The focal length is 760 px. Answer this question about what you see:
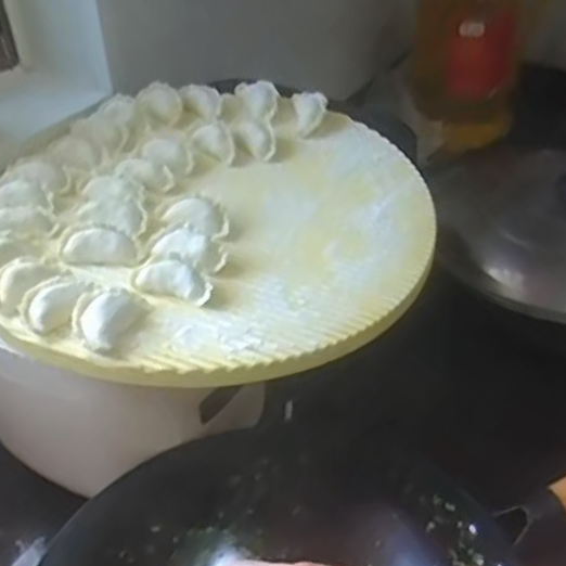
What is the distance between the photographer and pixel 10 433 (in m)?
0.670

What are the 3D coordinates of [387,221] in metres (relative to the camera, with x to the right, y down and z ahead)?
(0.091, -0.052, 0.660)

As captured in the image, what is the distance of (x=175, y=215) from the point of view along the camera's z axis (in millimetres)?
647

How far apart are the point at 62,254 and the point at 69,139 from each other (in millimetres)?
169

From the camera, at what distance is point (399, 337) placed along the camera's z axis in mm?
800

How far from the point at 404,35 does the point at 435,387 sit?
68.2 centimetres

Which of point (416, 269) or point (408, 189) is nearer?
point (416, 269)

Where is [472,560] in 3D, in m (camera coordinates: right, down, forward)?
(0.144, 0.211, 0.560)

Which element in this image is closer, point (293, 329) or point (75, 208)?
point (293, 329)

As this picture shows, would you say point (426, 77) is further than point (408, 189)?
Yes

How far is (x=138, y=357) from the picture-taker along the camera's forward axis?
535 millimetres

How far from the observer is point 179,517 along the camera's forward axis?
861 mm

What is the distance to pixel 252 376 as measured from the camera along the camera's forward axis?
1.753 feet

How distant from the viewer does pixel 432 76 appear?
3.830 ft

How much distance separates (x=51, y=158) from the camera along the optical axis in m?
0.723

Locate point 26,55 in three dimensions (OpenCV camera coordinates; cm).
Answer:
(-28.1, -24.8, 88.0)

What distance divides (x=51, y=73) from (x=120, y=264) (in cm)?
36.1

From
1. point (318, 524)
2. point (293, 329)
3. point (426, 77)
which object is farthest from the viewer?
point (426, 77)

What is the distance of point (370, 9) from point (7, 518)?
93.0cm

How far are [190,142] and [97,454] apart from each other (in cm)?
31.0

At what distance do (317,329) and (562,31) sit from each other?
0.918m

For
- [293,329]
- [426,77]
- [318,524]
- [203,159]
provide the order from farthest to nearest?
[426,77]
[203,159]
[318,524]
[293,329]

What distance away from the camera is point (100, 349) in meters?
0.528
